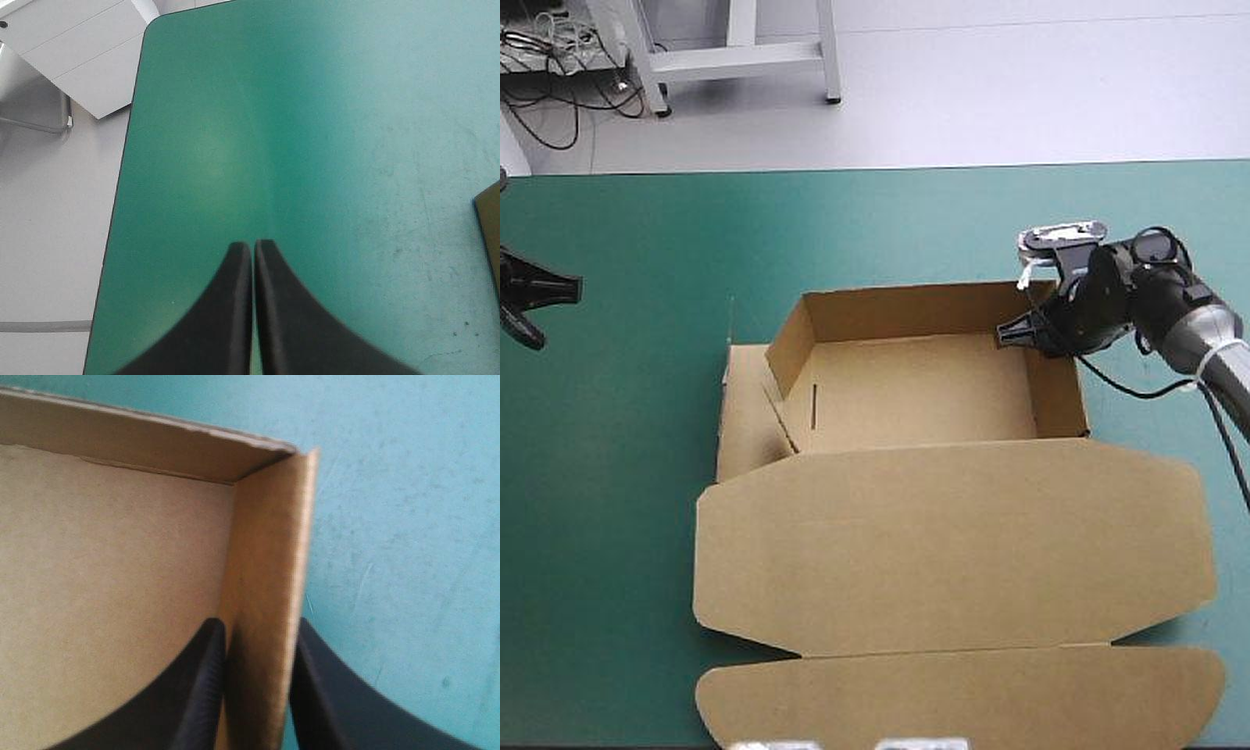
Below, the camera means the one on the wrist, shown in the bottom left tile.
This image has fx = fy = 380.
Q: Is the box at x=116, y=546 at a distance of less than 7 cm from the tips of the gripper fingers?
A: no
